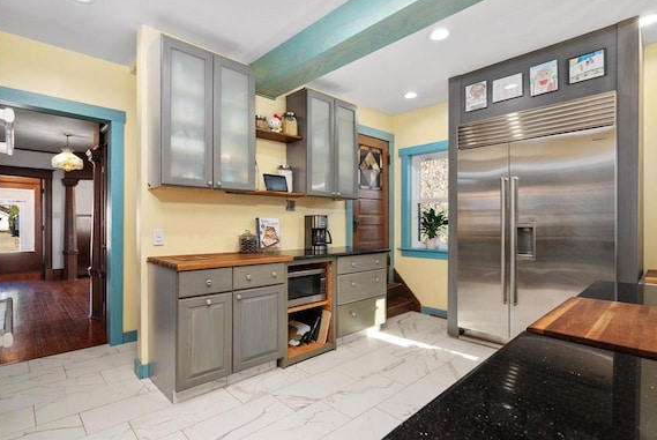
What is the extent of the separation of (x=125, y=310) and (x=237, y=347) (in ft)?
5.00

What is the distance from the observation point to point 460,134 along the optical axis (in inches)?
139

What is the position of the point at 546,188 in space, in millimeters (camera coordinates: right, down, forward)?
(1846, -262, 2961)

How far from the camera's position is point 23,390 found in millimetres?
2405

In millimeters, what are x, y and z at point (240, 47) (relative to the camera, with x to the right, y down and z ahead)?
(-758, -1482, 3005)

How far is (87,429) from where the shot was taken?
77.5 inches

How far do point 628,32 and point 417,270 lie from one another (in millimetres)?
3033

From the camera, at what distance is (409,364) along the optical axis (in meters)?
2.91

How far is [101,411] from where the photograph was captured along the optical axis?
2.16m

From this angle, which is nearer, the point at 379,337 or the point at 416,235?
the point at 379,337

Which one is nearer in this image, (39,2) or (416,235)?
(39,2)

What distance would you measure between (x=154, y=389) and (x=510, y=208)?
324cm

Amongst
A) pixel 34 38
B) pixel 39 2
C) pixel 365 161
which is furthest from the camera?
pixel 365 161

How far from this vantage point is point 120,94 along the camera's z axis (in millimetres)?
3249

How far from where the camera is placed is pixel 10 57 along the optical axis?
8.86ft

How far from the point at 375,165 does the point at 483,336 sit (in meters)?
2.48

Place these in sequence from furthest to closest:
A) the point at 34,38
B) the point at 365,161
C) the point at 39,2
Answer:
the point at 365,161
the point at 34,38
the point at 39,2

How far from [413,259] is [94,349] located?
3.70 meters

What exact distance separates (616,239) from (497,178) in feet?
3.29

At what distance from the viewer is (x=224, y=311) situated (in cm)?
244

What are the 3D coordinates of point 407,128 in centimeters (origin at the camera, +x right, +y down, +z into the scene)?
(107, -124, 476)

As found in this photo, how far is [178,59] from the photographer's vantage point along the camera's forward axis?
2586 millimetres

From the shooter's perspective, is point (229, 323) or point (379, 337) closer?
point (229, 323)
